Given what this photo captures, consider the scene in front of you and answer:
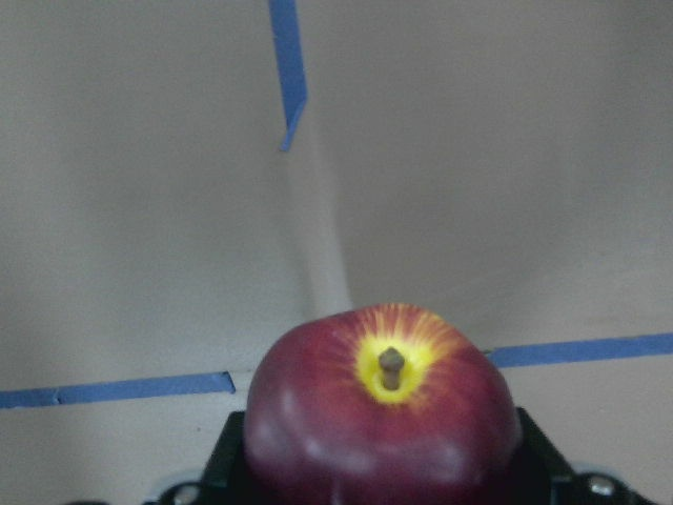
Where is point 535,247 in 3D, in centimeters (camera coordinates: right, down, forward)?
(7.8, -0.3, 19.3)

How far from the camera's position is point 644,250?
0.189 metres

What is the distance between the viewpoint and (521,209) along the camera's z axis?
18.9 cm

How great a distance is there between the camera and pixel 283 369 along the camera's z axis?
130mm

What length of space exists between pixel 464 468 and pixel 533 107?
12.9 centimetres

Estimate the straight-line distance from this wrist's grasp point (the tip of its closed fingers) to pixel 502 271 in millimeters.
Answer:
83

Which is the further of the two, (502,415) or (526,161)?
(526,161)

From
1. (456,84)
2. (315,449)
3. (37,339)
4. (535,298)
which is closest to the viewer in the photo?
(315,449)

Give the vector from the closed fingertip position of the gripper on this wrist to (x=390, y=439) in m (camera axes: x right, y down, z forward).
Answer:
(0.000, -0.015, -0.048)

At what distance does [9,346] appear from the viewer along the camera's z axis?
0.757ft

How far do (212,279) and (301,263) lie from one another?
0.040 metres

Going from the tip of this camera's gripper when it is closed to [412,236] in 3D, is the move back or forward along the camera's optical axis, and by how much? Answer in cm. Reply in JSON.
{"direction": "forward", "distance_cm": 3.6}

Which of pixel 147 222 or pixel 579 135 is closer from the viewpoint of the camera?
pixel 579 135

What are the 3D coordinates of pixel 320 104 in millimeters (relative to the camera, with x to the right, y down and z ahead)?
(-7, -57, 185)

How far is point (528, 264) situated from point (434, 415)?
10.0cm

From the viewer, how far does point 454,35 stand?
0.173m

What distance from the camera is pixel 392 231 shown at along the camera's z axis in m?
0.196

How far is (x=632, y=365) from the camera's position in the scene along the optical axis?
0.204 m

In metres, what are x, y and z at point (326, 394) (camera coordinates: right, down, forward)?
(-0.003, 0.035, 0.121)

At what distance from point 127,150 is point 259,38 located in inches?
2.75

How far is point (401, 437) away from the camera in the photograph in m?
0.113

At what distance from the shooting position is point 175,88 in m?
0.189

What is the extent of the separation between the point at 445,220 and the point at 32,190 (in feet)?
0.569

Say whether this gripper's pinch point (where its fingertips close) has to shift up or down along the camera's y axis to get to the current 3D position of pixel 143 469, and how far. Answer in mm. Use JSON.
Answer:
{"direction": "down", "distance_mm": 50}

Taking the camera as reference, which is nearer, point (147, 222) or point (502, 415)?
point (502, 415)

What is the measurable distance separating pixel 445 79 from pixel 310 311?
107 millimetres

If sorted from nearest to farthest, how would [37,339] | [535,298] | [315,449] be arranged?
[315,449], [535,298], [37,339]
